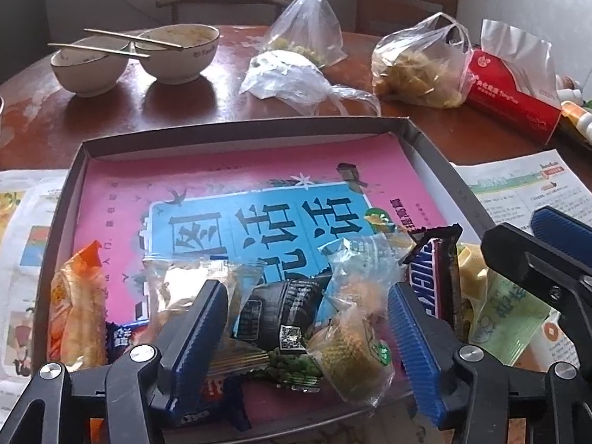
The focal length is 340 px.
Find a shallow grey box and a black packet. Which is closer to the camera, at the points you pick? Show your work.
Shallow grey box: pixel (242, 133), depth ≈ 27.9 cm
Black packet: pixel (280, 307), depth ≈ 15.9 cm
Depths: 15.9 < 27.9
Closer: black packet
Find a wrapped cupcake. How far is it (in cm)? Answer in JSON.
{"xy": [350, 350], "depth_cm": 13.6}
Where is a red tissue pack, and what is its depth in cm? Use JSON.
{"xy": [519, 90], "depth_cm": 42.1}
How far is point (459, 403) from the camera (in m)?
0.062
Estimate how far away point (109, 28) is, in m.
0.951
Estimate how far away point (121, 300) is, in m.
0.176
